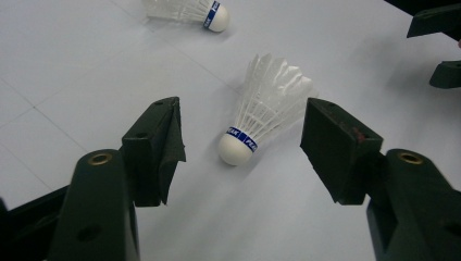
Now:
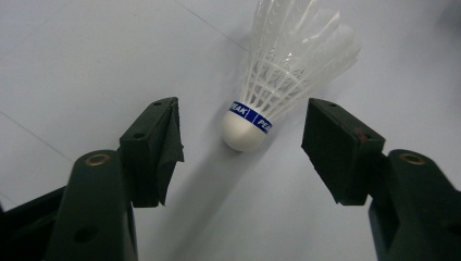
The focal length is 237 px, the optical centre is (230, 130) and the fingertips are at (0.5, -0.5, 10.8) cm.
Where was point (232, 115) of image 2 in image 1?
[227, 136]
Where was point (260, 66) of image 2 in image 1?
[249, 102]
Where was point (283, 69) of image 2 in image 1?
[265, 105]
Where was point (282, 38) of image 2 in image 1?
[264, 84]
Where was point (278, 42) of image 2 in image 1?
[262, 87]
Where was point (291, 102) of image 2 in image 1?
[271, 129]
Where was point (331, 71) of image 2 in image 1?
[298, 107]
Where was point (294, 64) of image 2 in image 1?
[273, 102]
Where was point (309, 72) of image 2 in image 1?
[283, 107]
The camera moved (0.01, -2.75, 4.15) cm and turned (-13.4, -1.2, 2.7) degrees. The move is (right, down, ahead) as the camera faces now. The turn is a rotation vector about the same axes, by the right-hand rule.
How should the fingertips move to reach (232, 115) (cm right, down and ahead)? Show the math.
In image 1: (227, 136)
Lens distortion: small
Without the rotation = (227, 136) rotated by (13.4, 1.2, -2.7) degrees = (231, 80)
Shift in y = 80 - 115 = -35 px
Pixels from centre = 80 - 130 = -50 px
Depth = (focal length * move down - pixels from centre * move ahead) / shift = (237 * (-2.75) - (-50) * 4.15) / (-35) = (-651.75 - (-207.5)) / (-35) = -444.25 / (-35) = 12.7 cm
Right of the camera = (x - centre x) * depth / focal length = (232 - 230) * 12.7 / 237 = 0.1 cm
Down from the camera = (y - centre y) * depth / focal length = (115 - 130) * 12.7 / 237 = -0.8 cm
Offset = (right, down, depth) - fingertips = (0.1, -0.8, 12.7) - (0.5, -0.5, 10.8) = (-0.4, -0.3, 1.9) cm
Would the fingertips close on that exact spot? no
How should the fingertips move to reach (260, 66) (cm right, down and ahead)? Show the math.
In image 1: (249, 102)
Lens distortion: small
Without the rotation = (249, 102) rotated by (13.4, 1.2, -2.7) degrees = (252, 42)
Shift in y = 42 - 66 = -24 px
Pixels from centre = 42 - 130 = -88 px
Depth = (focal length * move down - pixels from centre * move ahead) / shift = (237 * (-2.75) - (-88) * 4.15) / (-24) = (-651.75 - (-365.2)) / (-24) = -286.55 / (-24) = 11.9 cm
Right of the camera = (x - centre x) * depth / focal length = (260 - 230) * 11.9 / 237 = 1.5 cm
Down from the camera = (y - centre y) * depth / focal length = (66 - 130) * 11.9 / 237 = -3.2 cm
Offset = (right, down, depth) - fingertips = (1.5, -3.2, 11.9) - (0.5, -0.5, 10.8) = (1.0, -2.7, 1.1) cm
Would the fingertips close on that exact spot? no
